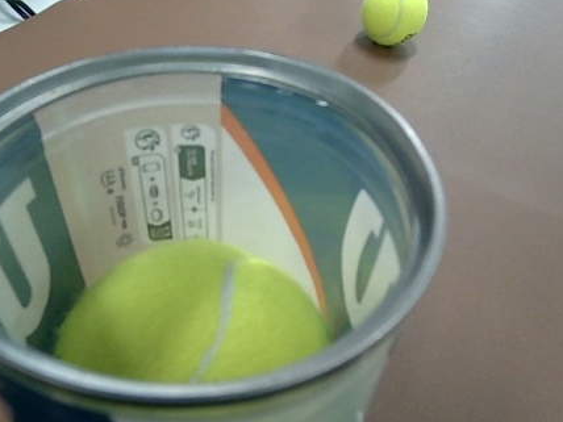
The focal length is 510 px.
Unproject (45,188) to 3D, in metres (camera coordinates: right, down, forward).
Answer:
(-0.061, -0.006, 0.127)

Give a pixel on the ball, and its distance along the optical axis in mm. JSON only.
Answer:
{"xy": [194, 314], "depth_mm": 145}

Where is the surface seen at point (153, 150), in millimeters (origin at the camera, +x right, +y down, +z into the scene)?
(-36, -17, 140)

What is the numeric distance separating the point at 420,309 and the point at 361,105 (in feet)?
0.78

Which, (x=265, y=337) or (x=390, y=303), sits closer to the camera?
(x=390, y=303)

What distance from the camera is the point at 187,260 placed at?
0.513ft

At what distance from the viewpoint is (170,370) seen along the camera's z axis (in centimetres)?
13.6

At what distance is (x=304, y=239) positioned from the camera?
14.7cm

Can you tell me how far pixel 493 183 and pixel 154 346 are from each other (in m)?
0.36

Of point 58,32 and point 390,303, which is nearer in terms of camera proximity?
point 390,303

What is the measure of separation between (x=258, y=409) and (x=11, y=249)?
0.266 ft

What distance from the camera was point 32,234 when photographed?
0.13m

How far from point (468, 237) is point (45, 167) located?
32.2 centimetres

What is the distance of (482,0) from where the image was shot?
68.2 centimetres

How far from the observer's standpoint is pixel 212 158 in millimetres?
144

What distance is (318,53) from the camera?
54.0 cm

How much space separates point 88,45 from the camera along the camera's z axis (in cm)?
49.7

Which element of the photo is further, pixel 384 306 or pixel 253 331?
pixel 253 331
